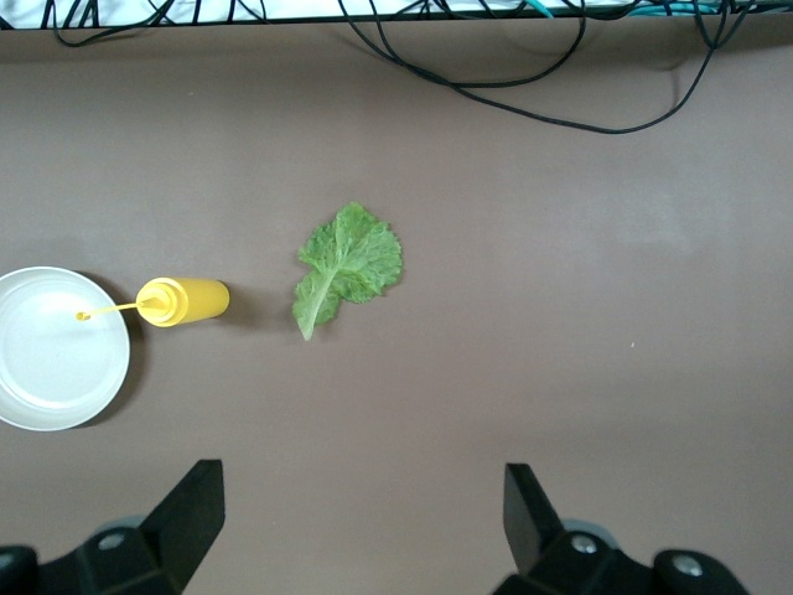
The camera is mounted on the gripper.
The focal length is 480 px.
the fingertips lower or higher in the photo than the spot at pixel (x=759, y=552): higher
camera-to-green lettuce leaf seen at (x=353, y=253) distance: 58.8cm
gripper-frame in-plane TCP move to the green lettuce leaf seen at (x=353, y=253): left 4.1cm / up 6.6cm
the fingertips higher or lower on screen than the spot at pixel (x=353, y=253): lower
